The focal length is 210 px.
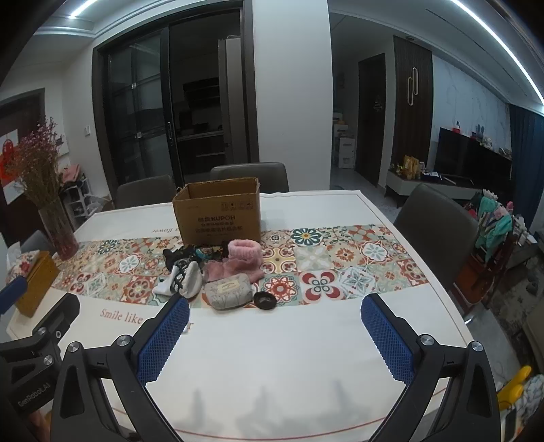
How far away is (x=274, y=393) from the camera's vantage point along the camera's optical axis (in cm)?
26.4

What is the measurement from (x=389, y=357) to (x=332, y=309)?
350 mm

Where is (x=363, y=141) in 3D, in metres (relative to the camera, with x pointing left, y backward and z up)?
(-1.514, -3.118, 1.584)

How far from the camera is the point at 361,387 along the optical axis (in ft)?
0.838

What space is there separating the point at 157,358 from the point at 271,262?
1.516 feet

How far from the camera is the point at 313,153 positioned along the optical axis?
62.94 inches

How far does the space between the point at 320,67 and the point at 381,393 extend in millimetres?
1817

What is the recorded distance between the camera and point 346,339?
0.339 metres

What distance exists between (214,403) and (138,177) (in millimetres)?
2117

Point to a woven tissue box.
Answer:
(32, 279)

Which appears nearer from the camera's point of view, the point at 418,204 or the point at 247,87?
the point at 418,204

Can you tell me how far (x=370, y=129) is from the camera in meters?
2.850

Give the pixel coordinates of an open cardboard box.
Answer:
(218, 212)

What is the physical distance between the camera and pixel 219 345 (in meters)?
0.339

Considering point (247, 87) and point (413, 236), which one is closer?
point (413, 236)

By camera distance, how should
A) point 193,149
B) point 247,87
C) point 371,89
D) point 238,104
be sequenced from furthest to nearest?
point 193,149, point 371,89, point 238,104, point 247,87

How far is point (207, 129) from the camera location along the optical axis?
133.82 inches

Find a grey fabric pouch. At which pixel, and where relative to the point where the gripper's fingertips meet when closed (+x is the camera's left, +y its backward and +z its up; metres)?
[228,294], offset (0.095, -0.275, -0.086)

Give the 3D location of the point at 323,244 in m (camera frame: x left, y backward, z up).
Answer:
(-0.137, -0.583, -0.028)

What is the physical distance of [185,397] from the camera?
246 mm
